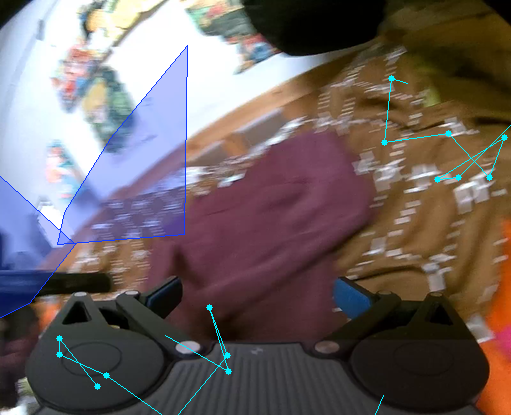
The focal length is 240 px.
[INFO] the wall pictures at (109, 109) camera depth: 67.8 cm.
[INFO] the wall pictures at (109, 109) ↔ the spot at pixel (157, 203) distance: 46.8 cm.
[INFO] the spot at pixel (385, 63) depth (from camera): 25.5 cm.
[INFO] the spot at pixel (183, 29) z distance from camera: 51.0 cm.
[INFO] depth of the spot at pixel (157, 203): 60.4 cm.
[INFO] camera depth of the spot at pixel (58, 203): 100.5 cm.
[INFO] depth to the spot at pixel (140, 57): 56.9 cm.
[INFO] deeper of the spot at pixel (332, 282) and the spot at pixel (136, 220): The spot at pixel (136, 220).
